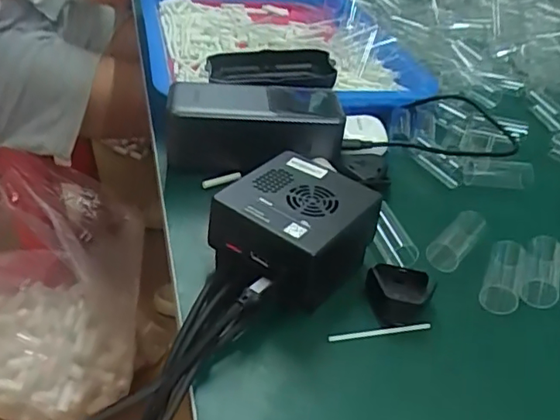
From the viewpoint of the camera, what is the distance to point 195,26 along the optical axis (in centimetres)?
59.8

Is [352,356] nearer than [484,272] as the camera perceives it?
Yes

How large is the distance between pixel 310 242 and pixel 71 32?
842 mm

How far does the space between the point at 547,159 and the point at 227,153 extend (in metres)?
0.299

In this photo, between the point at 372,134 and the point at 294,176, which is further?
the point at 372,134

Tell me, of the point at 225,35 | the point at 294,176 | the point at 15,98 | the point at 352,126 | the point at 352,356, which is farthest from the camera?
the point at 15,98

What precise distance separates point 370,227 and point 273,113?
11.5cm

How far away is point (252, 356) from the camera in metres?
0.289

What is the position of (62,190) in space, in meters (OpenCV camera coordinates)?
(-0.371, -0.034, 0.934)

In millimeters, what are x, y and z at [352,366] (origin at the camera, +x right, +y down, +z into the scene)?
(39, 84, 295)

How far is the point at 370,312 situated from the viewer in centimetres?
31.3

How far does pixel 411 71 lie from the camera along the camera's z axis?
0.528m

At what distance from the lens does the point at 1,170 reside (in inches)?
35.27

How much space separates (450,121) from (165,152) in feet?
0.890

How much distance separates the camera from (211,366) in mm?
278

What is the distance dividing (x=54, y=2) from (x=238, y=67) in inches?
21.38

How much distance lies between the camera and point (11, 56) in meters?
0.856

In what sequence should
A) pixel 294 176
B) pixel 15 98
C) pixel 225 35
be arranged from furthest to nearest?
pixel 15 98, pixel 225 35, pixel 294 176

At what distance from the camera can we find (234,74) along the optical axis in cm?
47.8

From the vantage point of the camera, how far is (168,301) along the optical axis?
1.174 metres

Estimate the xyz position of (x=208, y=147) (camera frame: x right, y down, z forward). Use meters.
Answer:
(-0.053, -0.046, 0.406)

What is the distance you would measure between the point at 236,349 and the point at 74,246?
2.356 feet
